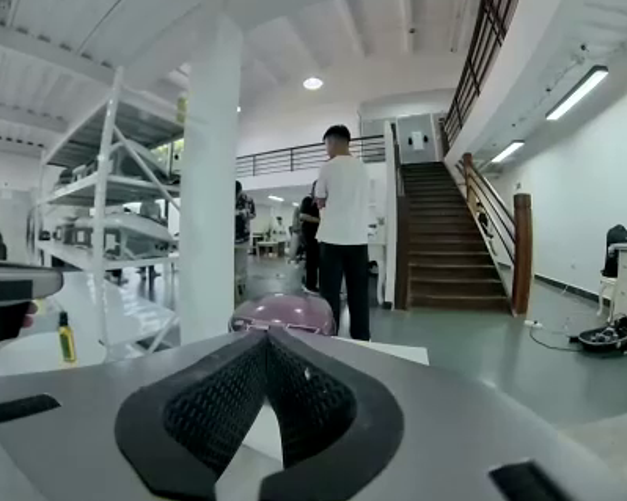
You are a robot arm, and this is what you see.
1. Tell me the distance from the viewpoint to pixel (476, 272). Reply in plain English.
The camera is separated from pixel (476, 272) by 2.923 m.
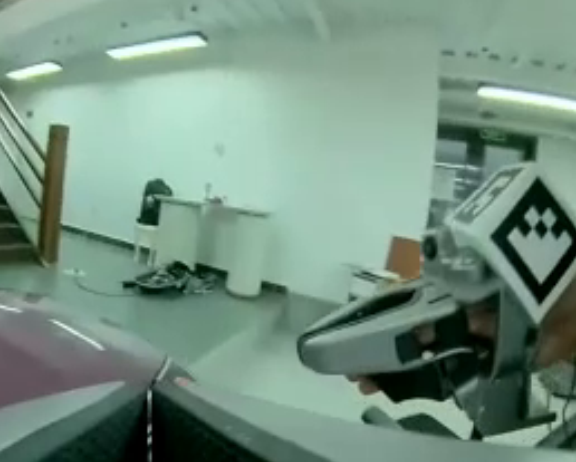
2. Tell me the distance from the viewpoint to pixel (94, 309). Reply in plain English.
The camera is separated from pixel (94, 309) by 1.877 m.
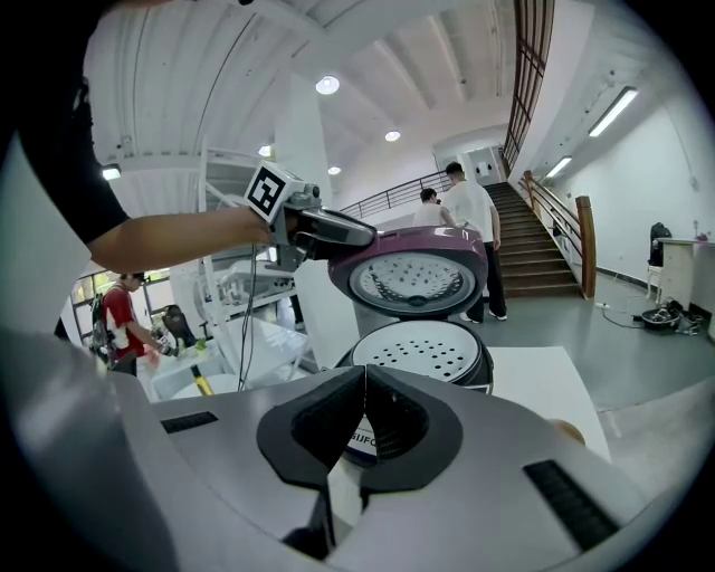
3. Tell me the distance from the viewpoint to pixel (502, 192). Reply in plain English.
The camera is separated from pixel (502, 192) by 3.727 m.
